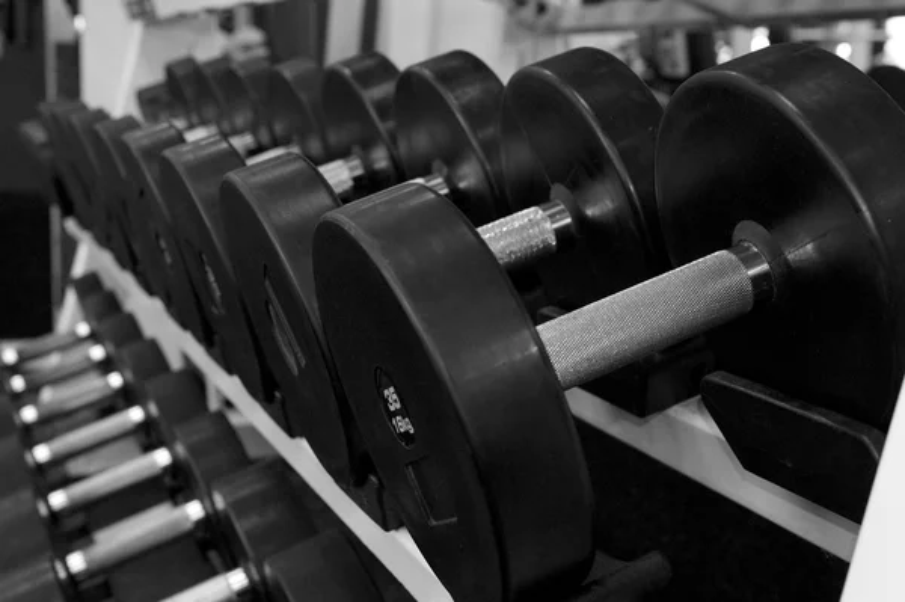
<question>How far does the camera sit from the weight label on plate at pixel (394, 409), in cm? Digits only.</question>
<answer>58.5</answer>
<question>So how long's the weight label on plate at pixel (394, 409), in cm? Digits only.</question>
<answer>3.6</answer>
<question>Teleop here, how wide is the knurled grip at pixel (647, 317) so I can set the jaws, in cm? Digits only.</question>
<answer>3.0</answer>
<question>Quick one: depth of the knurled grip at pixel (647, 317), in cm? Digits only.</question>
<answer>59.9</answer>
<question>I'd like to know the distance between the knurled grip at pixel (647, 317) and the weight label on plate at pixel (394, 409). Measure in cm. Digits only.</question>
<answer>11.9</answer>
